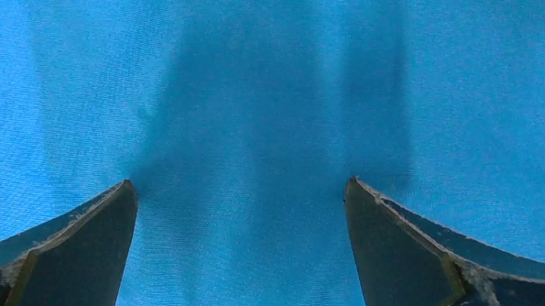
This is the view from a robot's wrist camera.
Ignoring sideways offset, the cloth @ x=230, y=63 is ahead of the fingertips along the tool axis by 3.5 centimetres.
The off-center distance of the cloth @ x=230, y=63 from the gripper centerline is 0.3 centimetres to the left.
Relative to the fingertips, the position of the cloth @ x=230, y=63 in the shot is higher.
